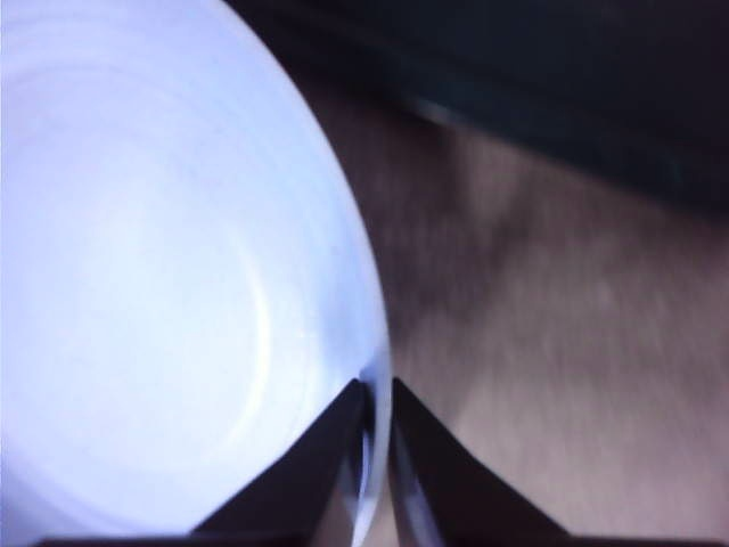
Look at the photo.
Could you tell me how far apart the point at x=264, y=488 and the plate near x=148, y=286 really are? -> About 10.0 cm
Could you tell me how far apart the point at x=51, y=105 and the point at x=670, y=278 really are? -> About 17.0 cm
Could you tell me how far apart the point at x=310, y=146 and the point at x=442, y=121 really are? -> About 3.1 cm
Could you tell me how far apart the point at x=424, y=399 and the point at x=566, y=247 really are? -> About 5.4 cm
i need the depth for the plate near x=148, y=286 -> About 15.7 cm
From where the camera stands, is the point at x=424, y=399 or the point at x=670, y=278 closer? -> The point at x=670, y=278
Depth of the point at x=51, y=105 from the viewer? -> About 14.9 cm
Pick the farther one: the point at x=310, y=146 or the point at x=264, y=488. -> The point at x=310, y=146
